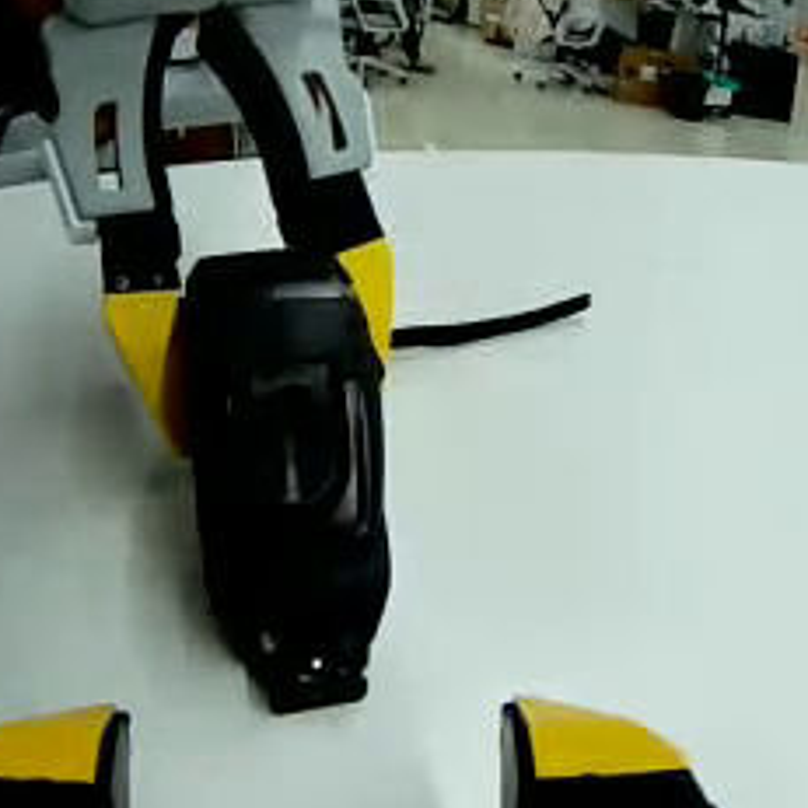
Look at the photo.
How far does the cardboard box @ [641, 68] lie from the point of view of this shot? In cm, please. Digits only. 414.2
